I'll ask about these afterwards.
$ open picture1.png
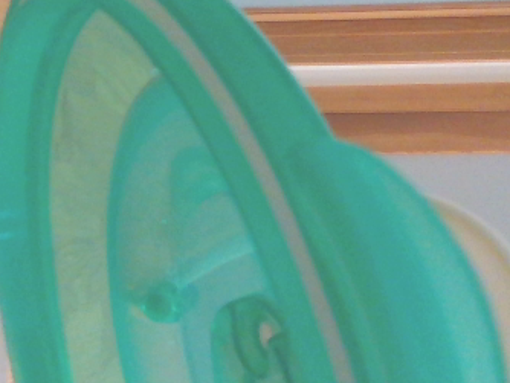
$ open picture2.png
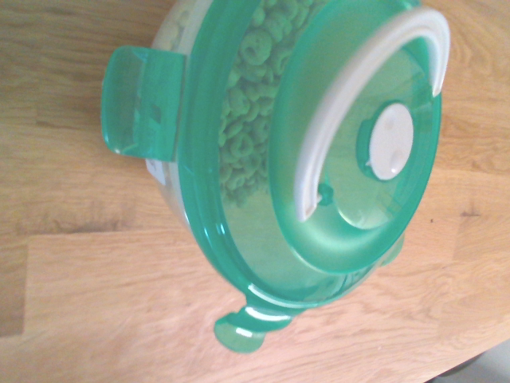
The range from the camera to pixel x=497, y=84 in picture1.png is 2.74 m.
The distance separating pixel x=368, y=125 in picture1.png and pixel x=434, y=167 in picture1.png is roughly 0.22 m.
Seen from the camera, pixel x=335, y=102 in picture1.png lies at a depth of 2.76 m.
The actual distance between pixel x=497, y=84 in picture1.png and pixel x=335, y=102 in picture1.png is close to 0.46 m.
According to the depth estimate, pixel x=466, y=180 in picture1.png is 2.69 m from the camera.
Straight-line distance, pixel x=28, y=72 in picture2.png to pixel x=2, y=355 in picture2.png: 0.13 m.
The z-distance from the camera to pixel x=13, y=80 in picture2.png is 0.20 m.
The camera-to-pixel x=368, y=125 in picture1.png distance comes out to 2.77 m.
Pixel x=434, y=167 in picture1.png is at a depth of 2.70 m.
